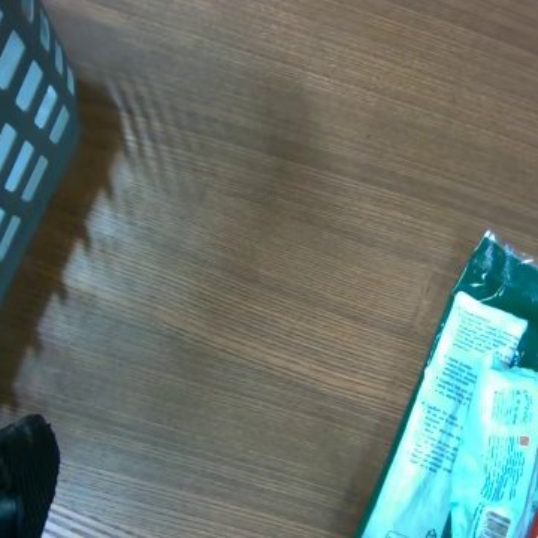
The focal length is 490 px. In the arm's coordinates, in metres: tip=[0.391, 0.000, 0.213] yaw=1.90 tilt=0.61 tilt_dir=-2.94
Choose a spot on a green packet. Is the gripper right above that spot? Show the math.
Green packet: at (523, 320)
Spot straight below the gripper: (277, 371)
Offset right in the picture: about 0.164 m
Offset up in the picture: about 0.036 m
Picture right, in the arm's axes = (cos(yaw), sin(yaw)) = (cos(1.90), sin(1.90)) = (-0.323, 0.946)
Picture up, in the arm's axes = (-sin(yaw), cos(yaw)) = (-0.946, -0.323)
Move = offset right * picture right + offset up * picture up = 0.164 * (-0.323, 0.946) + 0.036 * (-0.946, -0.323) = (-0.087, 0.144) m
Goal = tip + move = (0.391, 0.000) + (-0.087, 0.144) = (0.304, 0.144) m
Length of the move = sqrt((-0.087)^2 + 0.144^2) = 0.168 m
Lined up (within 0.02 m)? 0.168 >= 0.02, so no
